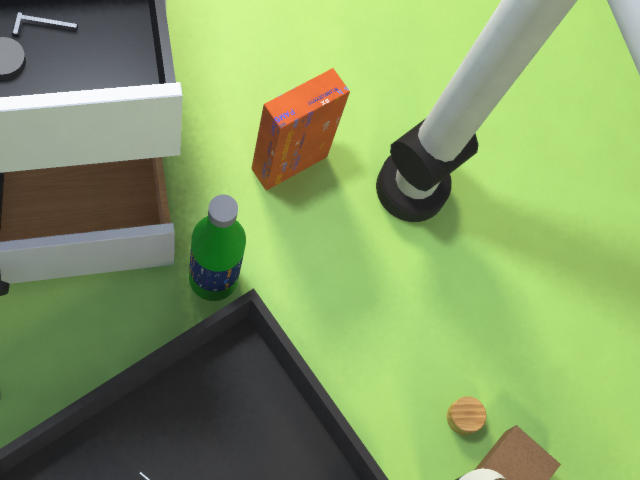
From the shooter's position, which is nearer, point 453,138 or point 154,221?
point 453,138

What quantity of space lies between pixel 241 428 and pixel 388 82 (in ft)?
1.659

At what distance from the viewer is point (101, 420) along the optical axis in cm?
119.9

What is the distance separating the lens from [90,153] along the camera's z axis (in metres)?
0.887

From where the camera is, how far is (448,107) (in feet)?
3.613

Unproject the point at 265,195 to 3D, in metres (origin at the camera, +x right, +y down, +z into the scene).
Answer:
(-0.069, -0.056, 1.326)

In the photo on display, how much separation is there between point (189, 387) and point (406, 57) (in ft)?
1.768

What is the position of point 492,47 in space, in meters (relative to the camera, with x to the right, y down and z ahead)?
(0.160, -0.179, 0.972)

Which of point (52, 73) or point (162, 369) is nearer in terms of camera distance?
point (52, 73)

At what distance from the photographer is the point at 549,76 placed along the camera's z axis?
1446 mm

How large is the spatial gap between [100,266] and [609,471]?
659mm

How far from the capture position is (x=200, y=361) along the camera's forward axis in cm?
123.9

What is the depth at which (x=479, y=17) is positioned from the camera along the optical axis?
1.463 metres

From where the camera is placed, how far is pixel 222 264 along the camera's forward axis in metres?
1.141

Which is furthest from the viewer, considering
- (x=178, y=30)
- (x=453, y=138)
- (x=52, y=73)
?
(x=178, y=30)

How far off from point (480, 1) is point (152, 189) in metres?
0.542

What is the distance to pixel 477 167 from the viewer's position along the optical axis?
1382 mm
